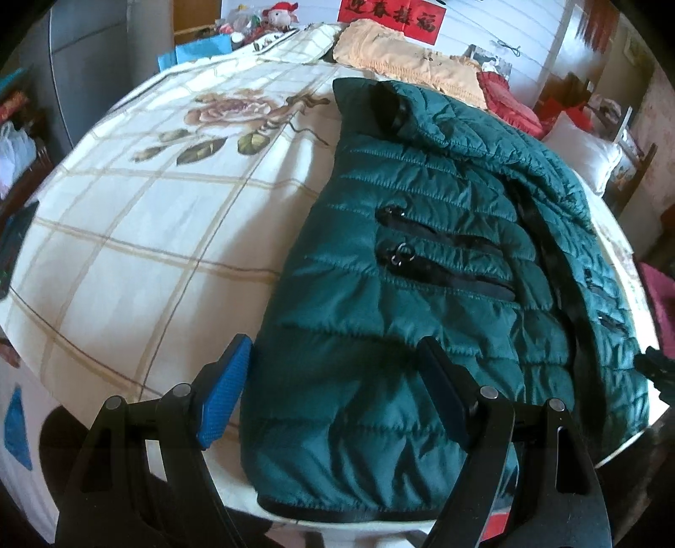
### For my depth test, please say which of the surface at (234, 202) and the surface at (183, 135) is the farther object. Reply in plain English.
The surface at (183, 135) is the farther one.

### Roughly how far is the surface at (406, 109) from the surface at (139, 299) in the actual scene? Reply in plain English.
That's roughly 28.4cm.

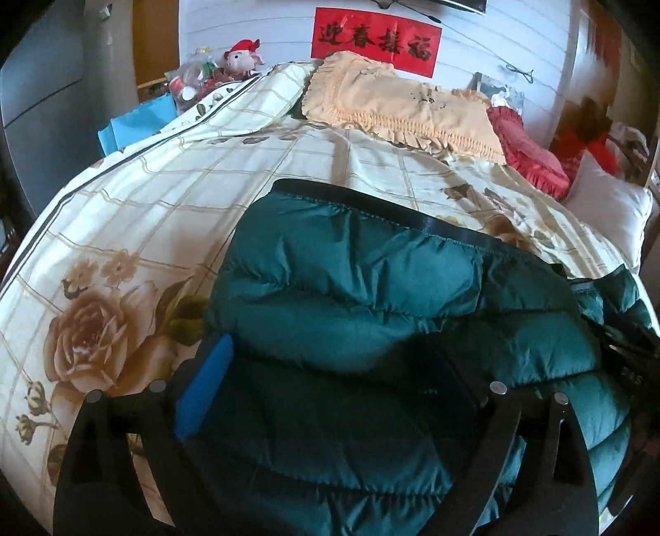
### For my depth test, please say which of the surface at (288, 134) and the surface at (309, 316) is the farther object. Reply in plain English.
The surface at (288, 134) is the farther one.

### Roughly how far is the surface at (191, 205) from the surface at (212, 184) in the actual scene? Reply in plain English.
That's roughly 5.2cm.

